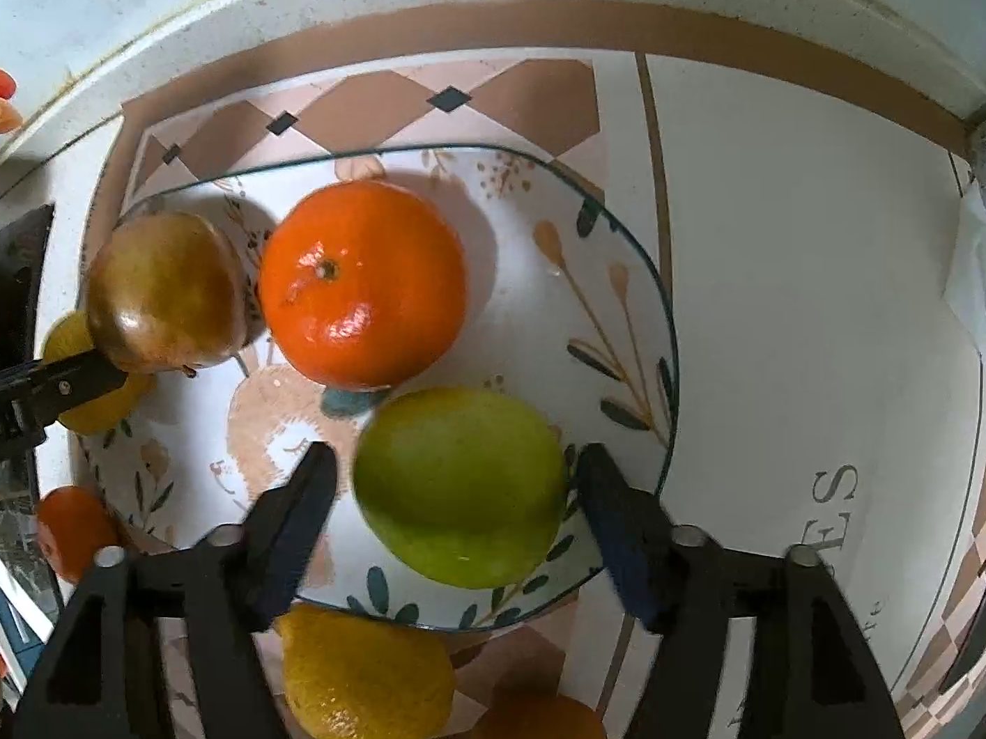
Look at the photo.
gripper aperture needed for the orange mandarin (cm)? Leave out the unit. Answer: 5.8
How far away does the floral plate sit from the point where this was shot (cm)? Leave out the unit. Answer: 12.5
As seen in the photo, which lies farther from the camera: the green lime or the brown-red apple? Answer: brown-red apple
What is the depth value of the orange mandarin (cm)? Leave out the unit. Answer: 10.4
